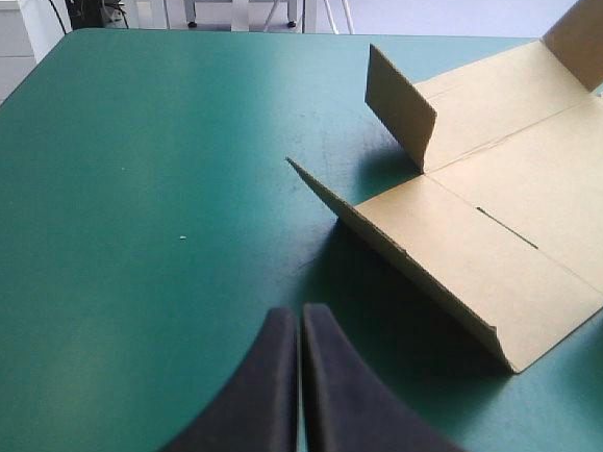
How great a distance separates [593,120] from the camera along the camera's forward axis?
54.3cm

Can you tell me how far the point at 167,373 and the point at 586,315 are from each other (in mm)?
276

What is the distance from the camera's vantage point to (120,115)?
530 mm

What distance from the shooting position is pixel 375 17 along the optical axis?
2250 millimetres

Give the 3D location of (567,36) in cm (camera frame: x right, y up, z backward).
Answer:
(29.7, 21.2, -58.2)

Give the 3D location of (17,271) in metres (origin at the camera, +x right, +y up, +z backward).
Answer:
(-0.201, -0.032, -0.366)

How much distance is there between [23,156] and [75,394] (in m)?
0.27

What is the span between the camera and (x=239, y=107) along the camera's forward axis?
21.58 inches

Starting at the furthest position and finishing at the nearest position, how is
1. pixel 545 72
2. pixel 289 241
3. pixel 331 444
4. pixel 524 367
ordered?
pixel 545 72 > pixel 289 241 > pixel 524 367 > pixel 331 444

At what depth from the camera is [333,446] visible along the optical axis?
0.07m

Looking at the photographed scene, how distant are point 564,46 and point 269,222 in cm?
41.9

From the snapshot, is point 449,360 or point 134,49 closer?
point 449,360

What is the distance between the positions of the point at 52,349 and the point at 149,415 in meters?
0.08

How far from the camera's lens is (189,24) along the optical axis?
106.17 inches

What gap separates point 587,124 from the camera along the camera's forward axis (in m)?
0.54

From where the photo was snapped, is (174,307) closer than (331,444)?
No

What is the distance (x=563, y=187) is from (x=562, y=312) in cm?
14.7

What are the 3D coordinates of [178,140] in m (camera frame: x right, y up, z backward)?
(-0.120, 0.084, -0.498)

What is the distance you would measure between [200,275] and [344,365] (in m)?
0.29

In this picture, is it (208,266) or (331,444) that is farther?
(208,266)

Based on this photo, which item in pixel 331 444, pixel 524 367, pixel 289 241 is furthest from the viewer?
pixel 289 241

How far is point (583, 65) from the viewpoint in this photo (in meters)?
0.58

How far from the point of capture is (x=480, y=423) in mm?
295
